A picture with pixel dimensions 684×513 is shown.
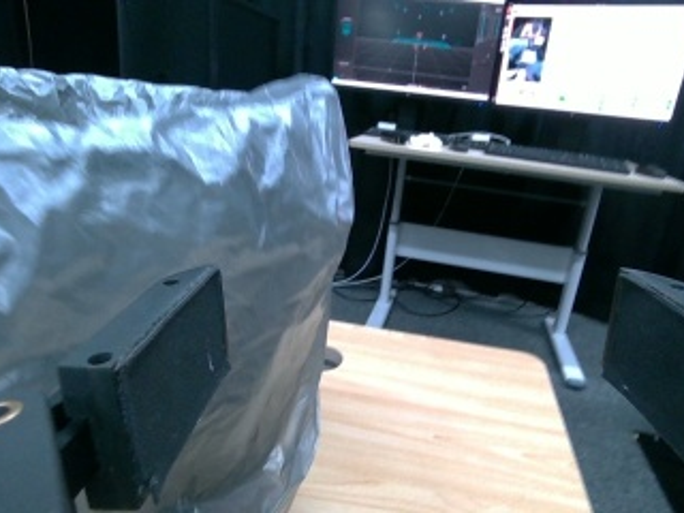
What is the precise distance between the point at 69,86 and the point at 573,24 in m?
1.655

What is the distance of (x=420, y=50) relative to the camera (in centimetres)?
165.3

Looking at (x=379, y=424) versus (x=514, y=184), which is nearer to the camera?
(x=379, y=424)

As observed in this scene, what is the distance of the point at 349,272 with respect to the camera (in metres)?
2.195

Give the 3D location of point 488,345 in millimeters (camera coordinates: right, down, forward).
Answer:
(558, 337, 1733)

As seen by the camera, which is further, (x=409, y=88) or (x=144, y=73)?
(x=409, y=88)

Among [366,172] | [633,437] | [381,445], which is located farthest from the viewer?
[366,172]

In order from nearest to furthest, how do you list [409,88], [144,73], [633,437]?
[633,437] → [144,73] → [409,88]

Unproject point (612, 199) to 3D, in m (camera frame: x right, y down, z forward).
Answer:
(1.087, -0.228, 1.790)

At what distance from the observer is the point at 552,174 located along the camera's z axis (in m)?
1.330

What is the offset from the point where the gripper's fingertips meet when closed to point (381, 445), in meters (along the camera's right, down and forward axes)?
(0.017, 0.153, 0.278)

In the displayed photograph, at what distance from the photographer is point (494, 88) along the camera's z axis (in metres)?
1.633

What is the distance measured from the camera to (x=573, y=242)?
1765 mm

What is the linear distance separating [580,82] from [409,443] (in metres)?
1.526

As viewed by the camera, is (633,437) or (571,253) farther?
(571,253)

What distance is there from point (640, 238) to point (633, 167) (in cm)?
52.5

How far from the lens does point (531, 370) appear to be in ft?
1.653

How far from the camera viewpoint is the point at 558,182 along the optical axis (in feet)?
5.576

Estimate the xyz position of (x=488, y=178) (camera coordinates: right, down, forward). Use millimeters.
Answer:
(582, -310, 1808)

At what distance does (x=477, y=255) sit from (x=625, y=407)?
0.727 meters

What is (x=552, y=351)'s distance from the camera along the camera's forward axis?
1.719 m

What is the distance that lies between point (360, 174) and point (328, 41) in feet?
1.884

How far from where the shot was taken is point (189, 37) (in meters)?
1.453

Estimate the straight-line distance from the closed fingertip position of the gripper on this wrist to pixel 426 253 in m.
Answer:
1.786

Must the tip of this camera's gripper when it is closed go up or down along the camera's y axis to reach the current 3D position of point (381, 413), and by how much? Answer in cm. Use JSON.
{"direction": "down", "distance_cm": 13.9}

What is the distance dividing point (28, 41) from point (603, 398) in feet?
6.670

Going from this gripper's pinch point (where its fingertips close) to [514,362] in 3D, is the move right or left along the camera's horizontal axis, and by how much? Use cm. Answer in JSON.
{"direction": "right", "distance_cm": 18.0}
